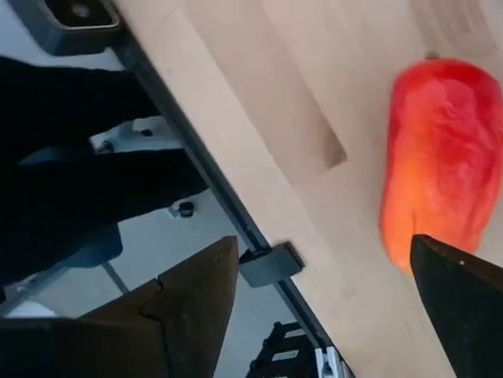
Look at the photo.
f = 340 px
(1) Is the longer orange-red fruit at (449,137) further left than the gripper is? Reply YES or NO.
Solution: NO
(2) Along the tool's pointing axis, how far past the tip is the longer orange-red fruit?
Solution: Moving straight along its axis, the tool tip reaches the level of the longer orange-red fruit after 1.7 in.
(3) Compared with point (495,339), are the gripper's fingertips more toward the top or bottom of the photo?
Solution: The gripper's fingertips are closer to the top edge than point (495,339).
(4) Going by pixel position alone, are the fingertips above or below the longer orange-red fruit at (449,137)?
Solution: The fingertips appear below the longer orange-red fruit at (449,137) in the photo.
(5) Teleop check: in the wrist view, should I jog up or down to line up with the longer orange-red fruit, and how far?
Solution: The up/down move of the end effector in its own frame that lines it up with the longer orange-red fruit is 1.1 in up.
